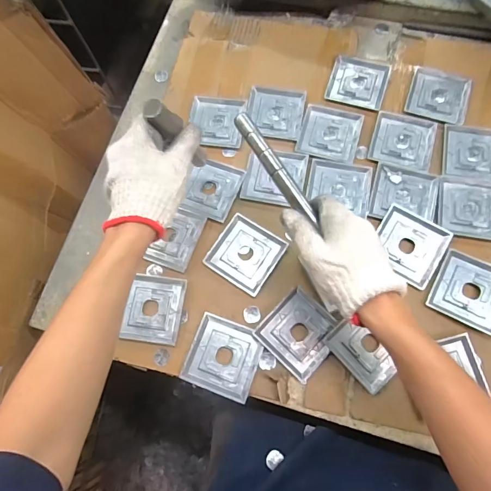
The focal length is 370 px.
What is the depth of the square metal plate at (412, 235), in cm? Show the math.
Opposite edges: (377, 228), (439, 263)
Physical size ≈ 10.0 cm
Apparent size = sqrt((439 - 377)^2 + (263 - 228)^2) = 71 px
Distance = focal length * physical size / apparent size = 370 * 10.0 / 71 = 52.1 cm
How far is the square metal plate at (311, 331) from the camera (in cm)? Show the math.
Opposite edges: (275, 307), (325, 358)
Physical size ≈ 9.4 cm
Apparent size = sqrt((325 - 275)^2 + (358 - 307)^2) = 71 px
Distance = focal length * physical size / apparent size = 370 * 9.4 / 71 = 49.0 cm
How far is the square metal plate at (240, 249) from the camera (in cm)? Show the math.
Opposite edges: (262, 227), (227, 281)
Physical size ≈ 9.1 cm
Apparent size = sqrt((262 - 227)^2 + (281 - 227)^2) = 64 px
Distance = focal length * physical size / apparent size = 370 * 9.1 / 64 = 52.6 cm
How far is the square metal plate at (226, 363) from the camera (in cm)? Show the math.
Opposite edges: (239, 324), (212, 392)
Physical size ≈ 9.6 cm
Apparent size = sqrt((239 - 212)^2 + (392 - 324)^2) = 73 px
Distance = focal length * physical size / apparent size = 370 * 9.6 / 73 = 48.7 cm
